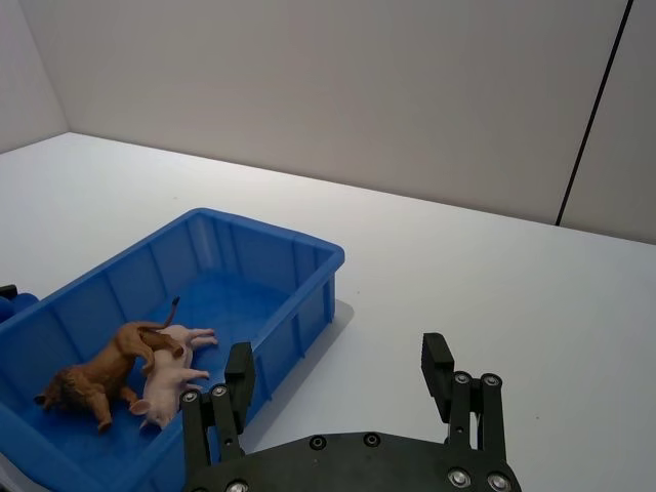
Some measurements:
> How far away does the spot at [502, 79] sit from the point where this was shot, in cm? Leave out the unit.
44.1
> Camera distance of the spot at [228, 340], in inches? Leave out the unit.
13.9
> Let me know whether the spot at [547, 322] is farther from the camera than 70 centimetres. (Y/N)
N
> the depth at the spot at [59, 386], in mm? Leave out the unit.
283
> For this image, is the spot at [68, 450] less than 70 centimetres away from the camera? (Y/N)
Y
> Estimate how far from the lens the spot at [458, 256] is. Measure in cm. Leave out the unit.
44.4
